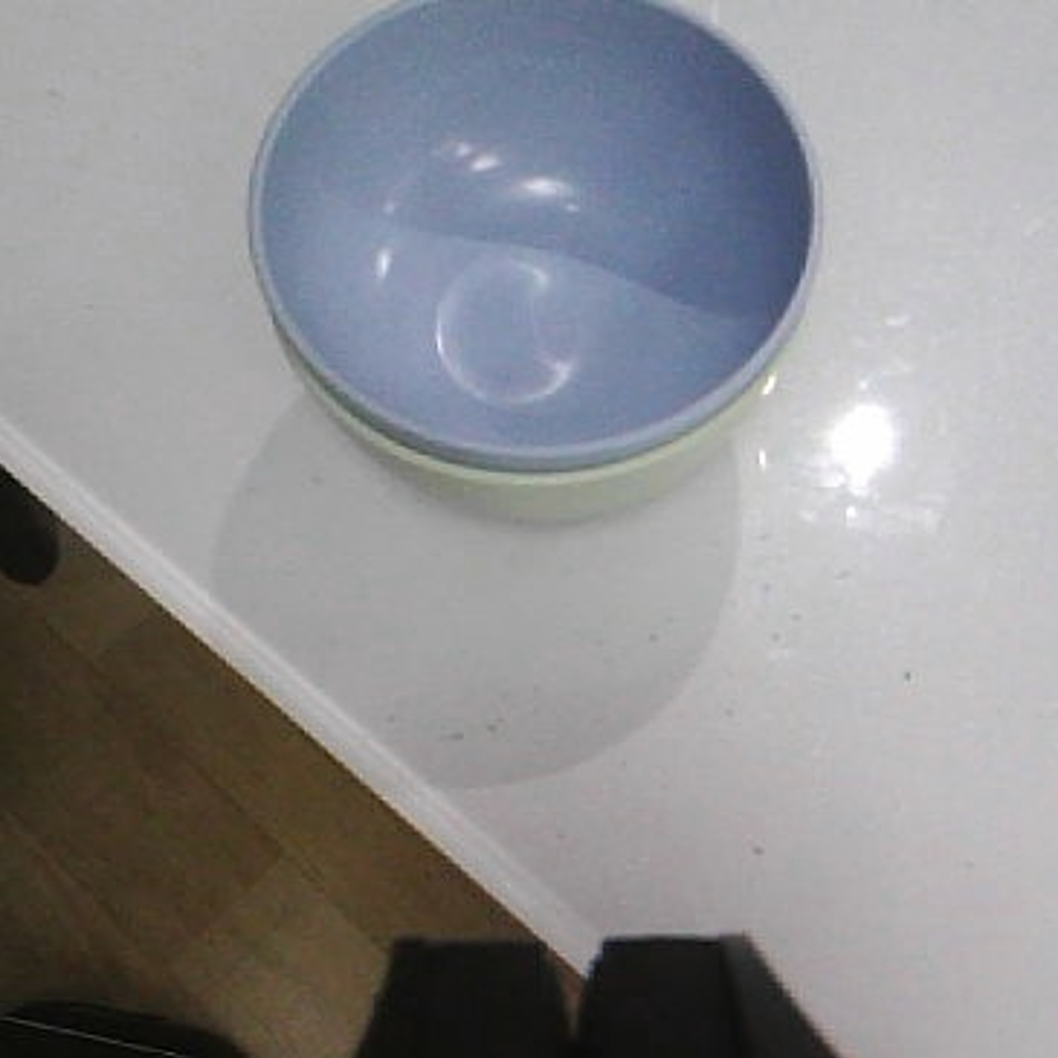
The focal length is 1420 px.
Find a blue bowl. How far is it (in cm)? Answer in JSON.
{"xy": [534, 210], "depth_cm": 39.7}
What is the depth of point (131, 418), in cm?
40.2
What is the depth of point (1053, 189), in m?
0.426
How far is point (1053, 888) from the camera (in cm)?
34.2
